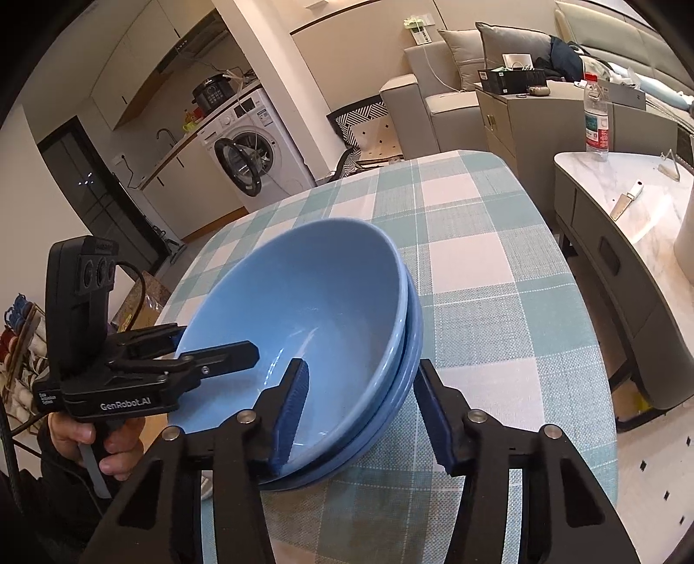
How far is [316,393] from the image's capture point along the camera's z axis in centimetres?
16.8

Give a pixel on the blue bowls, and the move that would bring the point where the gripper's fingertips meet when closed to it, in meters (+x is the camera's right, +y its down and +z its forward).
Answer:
[303, 329], offset (-0.044, -0.014, 0.072)

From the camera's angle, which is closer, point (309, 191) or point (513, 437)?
point (513, 437)

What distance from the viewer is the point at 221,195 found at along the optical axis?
1.88 metres

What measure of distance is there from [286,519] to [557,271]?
304 mm

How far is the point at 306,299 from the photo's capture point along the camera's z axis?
20.1 centimetres

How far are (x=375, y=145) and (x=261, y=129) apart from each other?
0.91 m

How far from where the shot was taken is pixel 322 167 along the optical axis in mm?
1566

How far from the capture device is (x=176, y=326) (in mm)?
198

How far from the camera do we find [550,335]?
16.1 centimetres

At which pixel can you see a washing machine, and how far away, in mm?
(251,152), 1358 mm

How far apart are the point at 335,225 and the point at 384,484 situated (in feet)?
0.58

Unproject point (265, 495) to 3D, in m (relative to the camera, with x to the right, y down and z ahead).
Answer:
(-0.076, 0.158, 0.163)

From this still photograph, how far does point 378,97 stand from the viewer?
149.6cm

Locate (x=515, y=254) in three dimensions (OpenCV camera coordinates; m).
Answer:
(0.148, -0.043, 0.220)

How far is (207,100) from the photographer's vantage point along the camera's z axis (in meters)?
1.19

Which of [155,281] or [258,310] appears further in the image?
[155,281]

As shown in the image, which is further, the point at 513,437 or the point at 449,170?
the point at 449,170

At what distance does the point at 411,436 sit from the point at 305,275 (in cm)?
13.9
